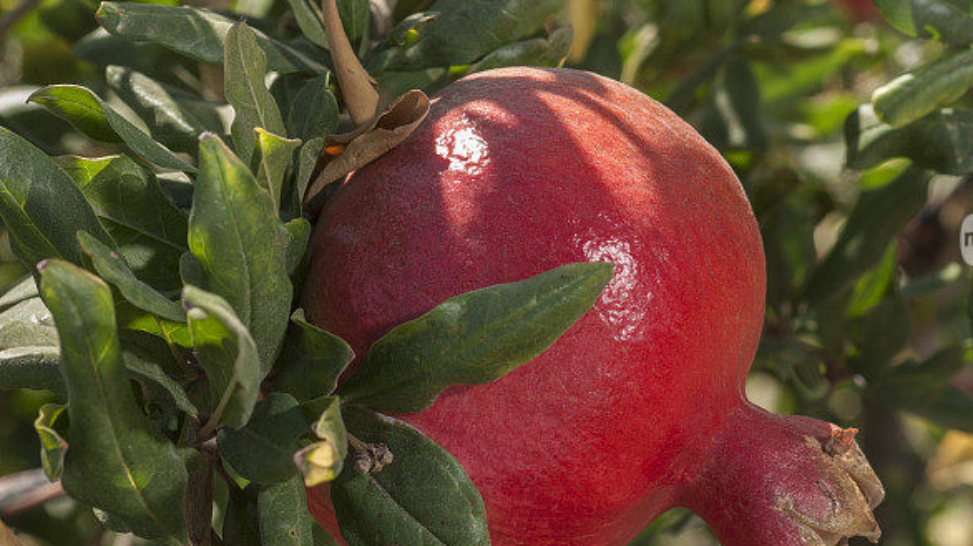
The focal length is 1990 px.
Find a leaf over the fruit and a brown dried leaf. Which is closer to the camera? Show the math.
Leaf over the fruit: at (474, 337), depth ~ 31.2 cm
Brown dried leaf: at (367, 141), depth ~ 34.6 cm
Depths: 31.2 < 34.6
Closer to the camera: leaf over the fruit
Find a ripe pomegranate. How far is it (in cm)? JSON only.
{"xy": [618, 357], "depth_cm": 32.7}
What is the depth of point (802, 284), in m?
0.485
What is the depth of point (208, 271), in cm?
31.1
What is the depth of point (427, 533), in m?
0.322
